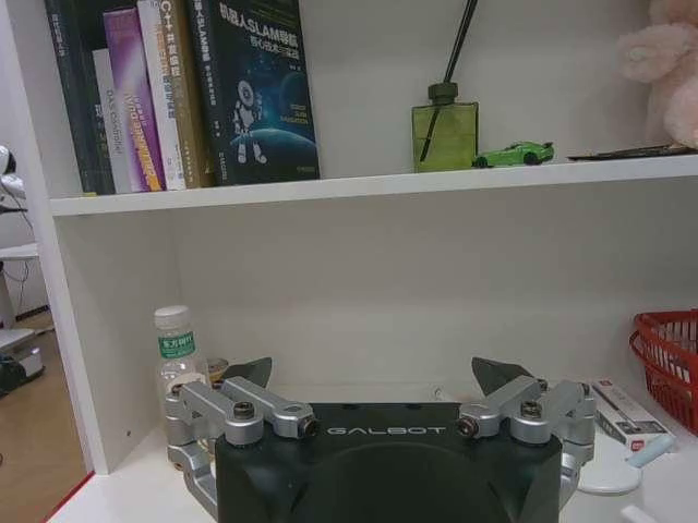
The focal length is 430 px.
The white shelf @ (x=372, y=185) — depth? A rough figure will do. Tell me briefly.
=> The white shelf @ (x=372, y=185) lies at roughly 41 centimetres from the camera.
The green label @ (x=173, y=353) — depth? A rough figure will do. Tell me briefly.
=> The green label @ (x=173, y=353) lies at roughly 52 centimetres from the camera.
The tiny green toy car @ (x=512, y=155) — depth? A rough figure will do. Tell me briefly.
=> The tiny green toy car @ (x=512, y=155) lies at roughly 45 centimetres from the camera.
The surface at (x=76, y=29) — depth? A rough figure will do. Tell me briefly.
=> The surface at (x=76, y=29) lies at roughly 49 centimetres from the camera.
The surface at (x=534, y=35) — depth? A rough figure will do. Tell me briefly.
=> The surface at (x=534, y=35) lies at roughly 60 centimetres from the camera.
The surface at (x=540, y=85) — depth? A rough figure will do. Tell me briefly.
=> The surface at (x=540, y=85) lies at roughly 61 centimetres from the camera.
